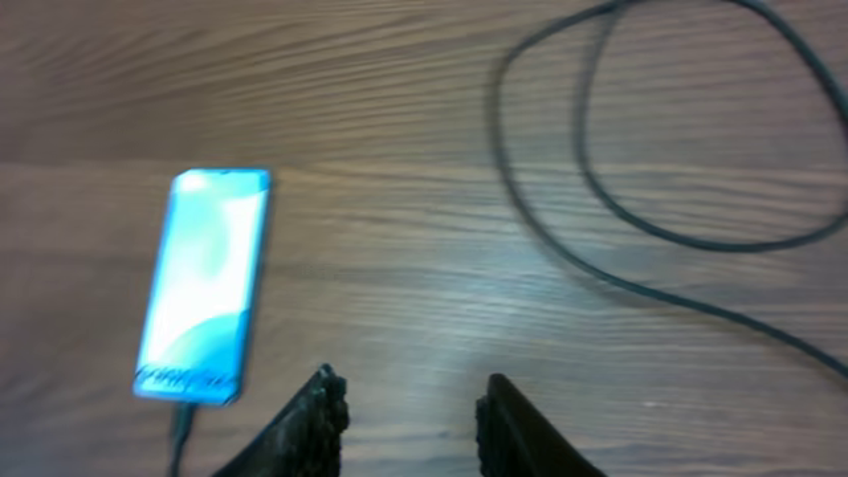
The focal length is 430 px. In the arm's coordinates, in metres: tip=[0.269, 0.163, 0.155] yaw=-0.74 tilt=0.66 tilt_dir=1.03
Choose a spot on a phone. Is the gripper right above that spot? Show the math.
Phone: pixel (190, 366)
Going straight down, the gripper lands at: (463, 354)
Gap right in the picture ≈ -0.175 m
Gap up in the picture ≈ -0.010 m
Picture right, in the arm's axes = (cos(yaw), sin(yaw)) = (cos(-0.74), sin(-0.74)) = (0.738, -0.674)
Picture up, in the arm's axes = (-sin(yaw), cos(yaw)) = (0.674, 0.738)
Move = gap right × picture right + gap up × picture up = -0.175 × (0.738, -0.674) + (-0.010) × (0.674, 0.738) = (-0.136, 0.111) m
Goal = tip + move = (0.269, 0.163) + (-0.136, 0.111) = (0.133, 0.274) m
Length of the move = √((-0.136)² + 0.111²) = 0.176 m
Lined up (within 0.02 m)? 0.176 ≥ 0.02, so no
